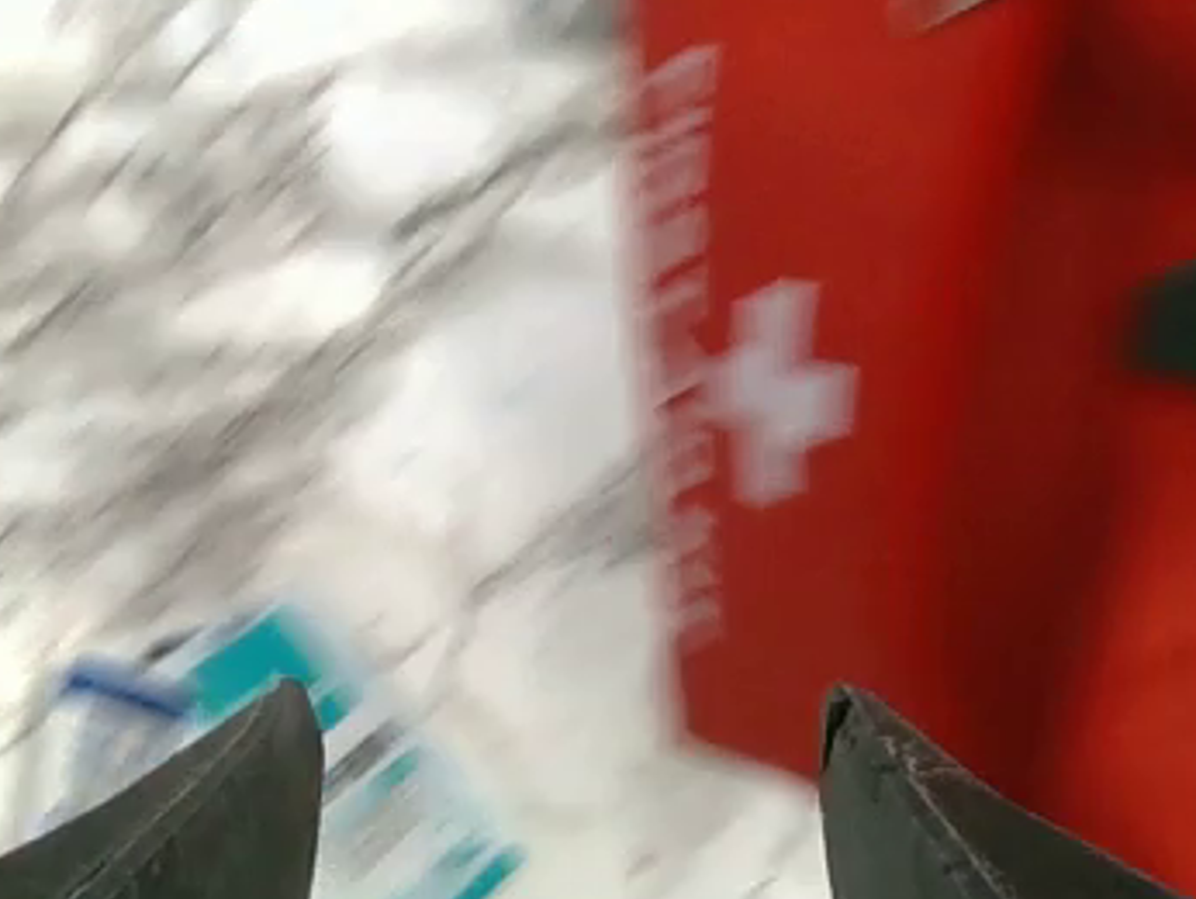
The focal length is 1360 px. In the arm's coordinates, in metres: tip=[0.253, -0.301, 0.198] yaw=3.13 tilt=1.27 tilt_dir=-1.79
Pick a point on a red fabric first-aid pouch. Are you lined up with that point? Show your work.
Red fabric first-aid pouch: at (962, 88)
Going straight down, the gripper lands at: (104, 870)
Offset right in the image: about 0.058 m
Offset up in the image: about 0.100 m
Image right, in the arm's axes = (cos(yaw), sin(yaw)) = (cos(3.13), sin(3.13)) = (-1.000, 0.012)
Image up, in the arm's axes = (-sin(yaw), cos(yaw)) = (-0.012, -1.000)
Move = offset right * image right + offset up * image up = 0.058 * (-1.000, 0.012) + 0.100 * (-0.012, -1.000) = (-0.059, -0.099) m
New position = tip + move = (0.253, -0.301) + (-0.059, -0.099) = (0.194, -0.400) m
Length of the move = sqrt((-0.059)^2 + (-0.099)^2) = 0.115 m
Lined up (within 0.02 m)? 0.115 >= 0.02, so no
